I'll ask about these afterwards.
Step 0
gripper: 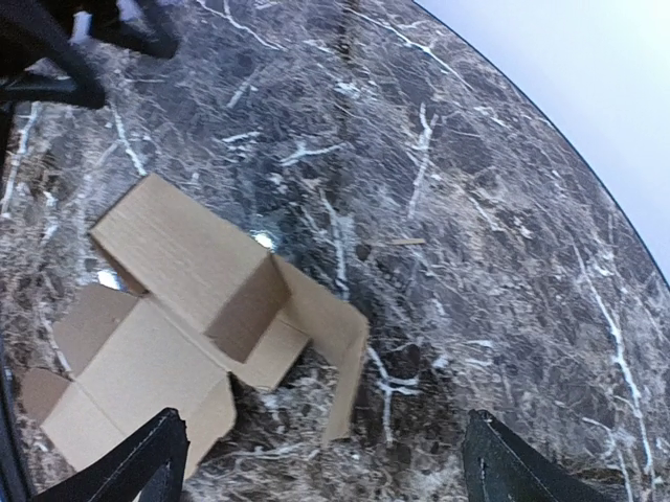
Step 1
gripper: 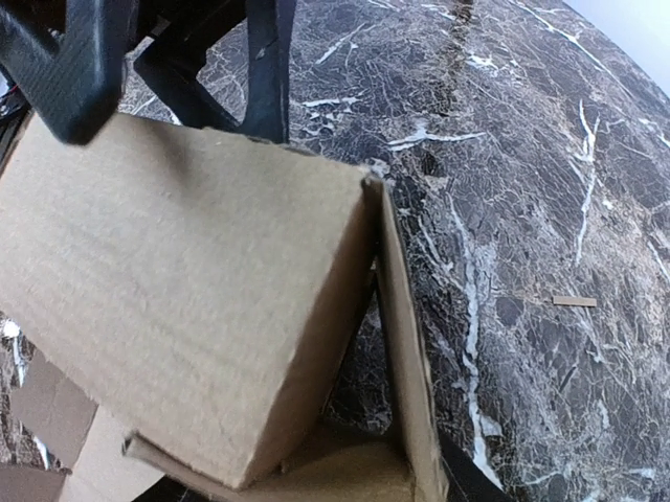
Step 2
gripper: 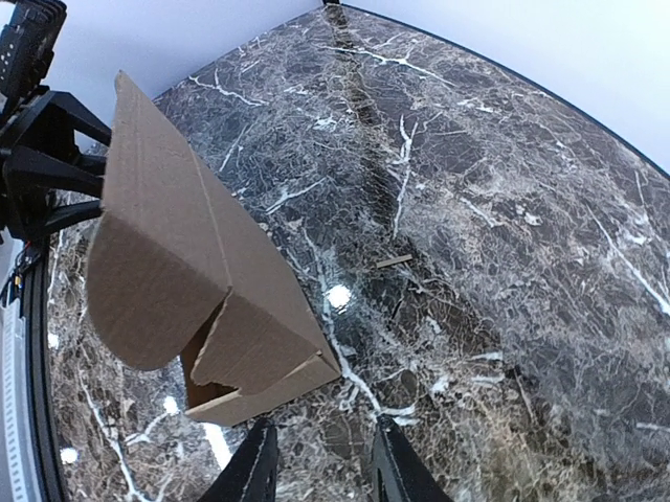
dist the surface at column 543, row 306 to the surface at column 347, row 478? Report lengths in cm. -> 19.2 cm.
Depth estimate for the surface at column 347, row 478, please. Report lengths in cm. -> 21.6 cm.
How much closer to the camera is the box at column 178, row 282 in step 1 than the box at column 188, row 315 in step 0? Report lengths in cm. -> 10.7 cm.
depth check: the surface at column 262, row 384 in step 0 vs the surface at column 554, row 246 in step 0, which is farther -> The surface at column 554, row 246 in step 0.
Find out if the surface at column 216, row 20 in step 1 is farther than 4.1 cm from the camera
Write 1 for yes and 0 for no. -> 1
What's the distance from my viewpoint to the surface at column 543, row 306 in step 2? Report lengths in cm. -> 23.9 cm.
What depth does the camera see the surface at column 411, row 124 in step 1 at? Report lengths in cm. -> 22.7 cm.
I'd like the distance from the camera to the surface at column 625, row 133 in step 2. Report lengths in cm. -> 29.1 cm.
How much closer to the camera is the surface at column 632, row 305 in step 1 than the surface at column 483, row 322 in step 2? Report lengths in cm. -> 9.0 cm.
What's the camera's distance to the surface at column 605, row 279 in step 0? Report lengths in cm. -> 30.6 cm.
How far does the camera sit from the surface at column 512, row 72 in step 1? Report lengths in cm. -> 25.3 cm.
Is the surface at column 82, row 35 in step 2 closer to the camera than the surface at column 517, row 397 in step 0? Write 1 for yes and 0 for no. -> 0
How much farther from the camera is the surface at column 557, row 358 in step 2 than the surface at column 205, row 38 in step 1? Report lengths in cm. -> 11.1 cm.
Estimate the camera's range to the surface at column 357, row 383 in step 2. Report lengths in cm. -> 25.2 cm.
